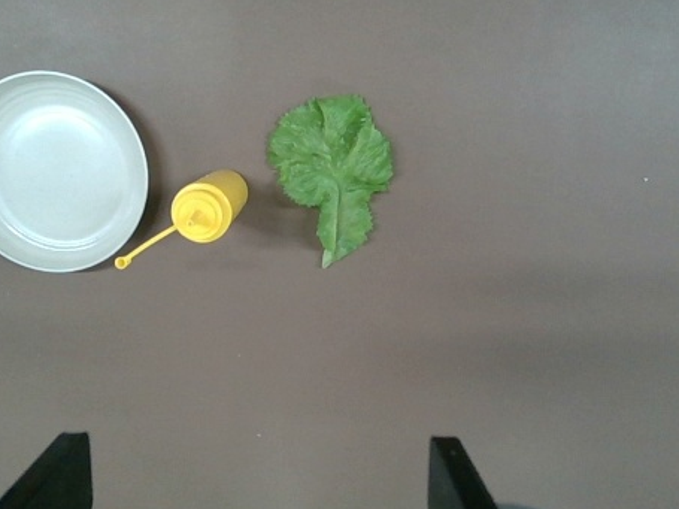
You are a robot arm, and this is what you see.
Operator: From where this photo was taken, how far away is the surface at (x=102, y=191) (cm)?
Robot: approximately 56.9 cm
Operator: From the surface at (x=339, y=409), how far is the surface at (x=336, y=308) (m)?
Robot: approximately 0.117 m
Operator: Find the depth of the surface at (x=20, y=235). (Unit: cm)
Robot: approximately 57.2 cm
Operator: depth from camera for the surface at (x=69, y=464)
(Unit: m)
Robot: approximately 0.134 m
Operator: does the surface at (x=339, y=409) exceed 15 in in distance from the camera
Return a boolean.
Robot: true
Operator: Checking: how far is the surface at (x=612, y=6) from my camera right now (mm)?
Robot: approximately 551 mm
